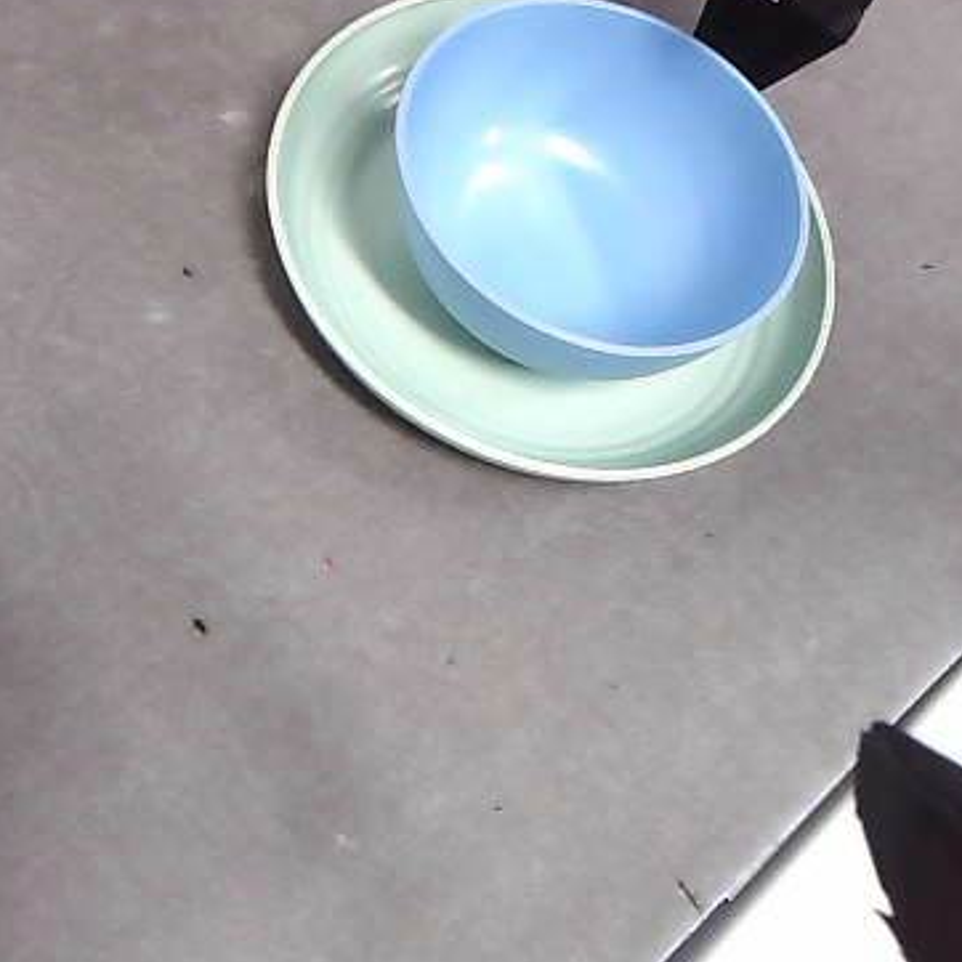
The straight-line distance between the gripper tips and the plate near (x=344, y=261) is 29.4 cm.
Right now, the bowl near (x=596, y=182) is 35.3 cm from the gripper tips.
